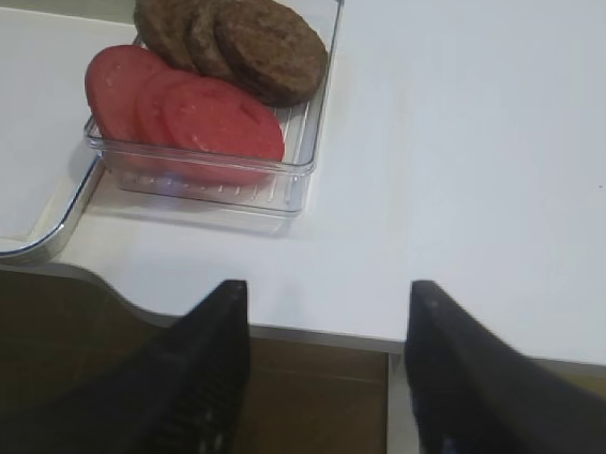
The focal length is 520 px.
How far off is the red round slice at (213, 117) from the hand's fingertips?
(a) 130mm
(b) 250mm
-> (b)
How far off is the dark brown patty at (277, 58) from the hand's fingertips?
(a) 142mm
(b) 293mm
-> (b)
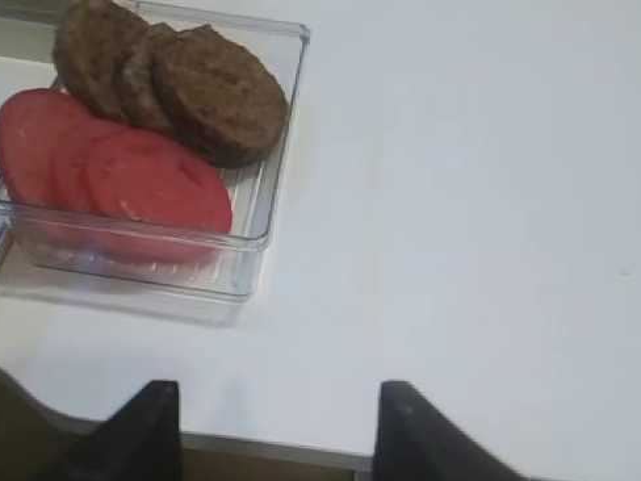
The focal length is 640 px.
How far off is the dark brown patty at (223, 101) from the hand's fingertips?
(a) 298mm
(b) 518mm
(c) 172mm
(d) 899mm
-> (a)
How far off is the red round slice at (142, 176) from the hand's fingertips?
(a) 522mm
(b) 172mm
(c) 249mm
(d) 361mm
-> (c)
